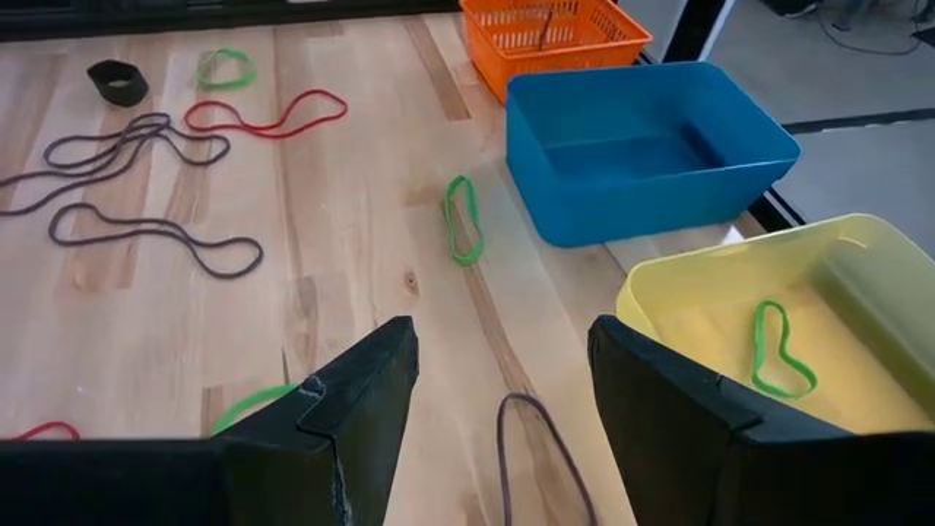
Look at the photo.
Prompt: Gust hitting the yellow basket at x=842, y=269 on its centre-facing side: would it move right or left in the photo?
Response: right

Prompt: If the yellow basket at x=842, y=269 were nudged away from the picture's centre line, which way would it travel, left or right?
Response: right

